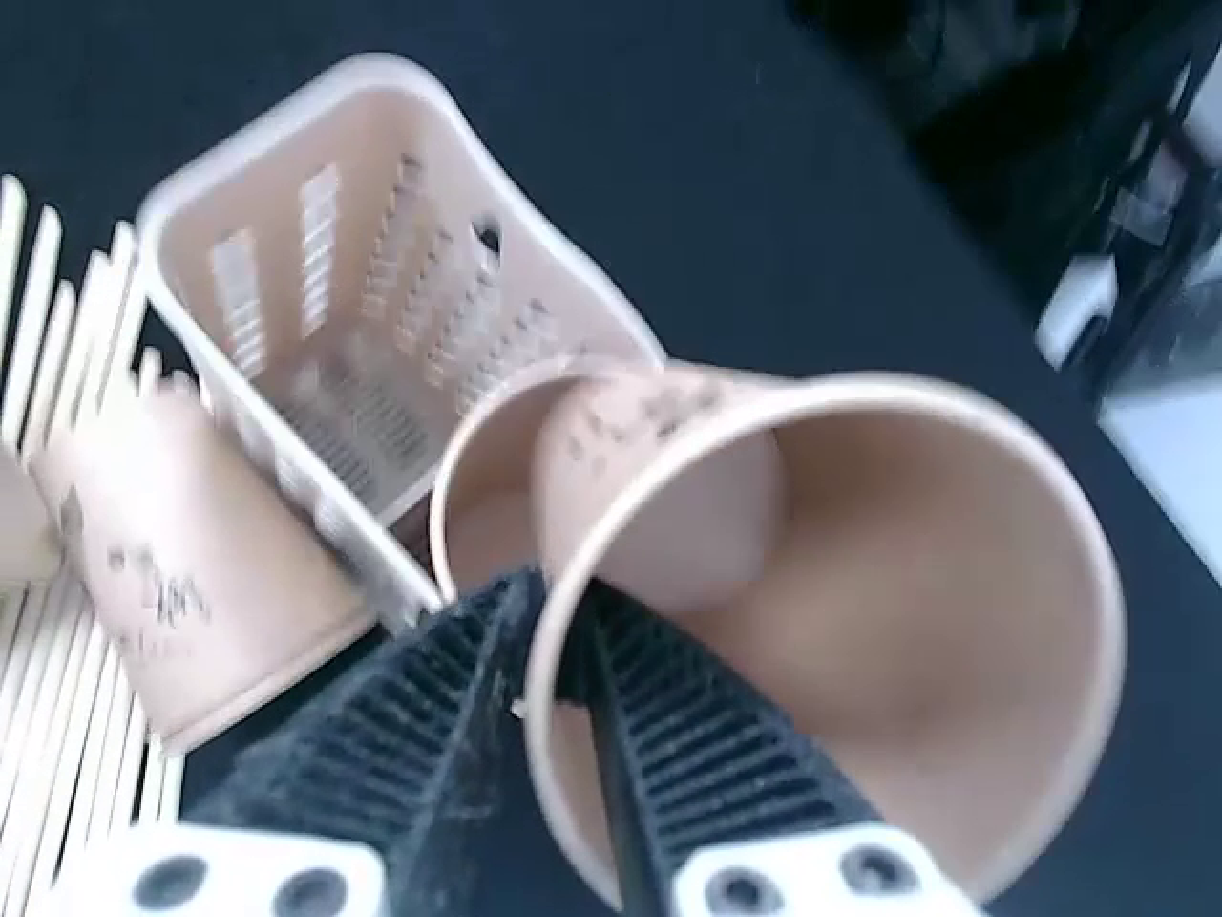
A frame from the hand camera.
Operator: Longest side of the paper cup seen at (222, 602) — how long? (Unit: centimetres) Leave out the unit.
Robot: 9.5
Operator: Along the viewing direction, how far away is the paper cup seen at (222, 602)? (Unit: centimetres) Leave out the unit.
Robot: 23.8
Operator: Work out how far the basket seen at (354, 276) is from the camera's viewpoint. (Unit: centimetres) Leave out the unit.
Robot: 28.7
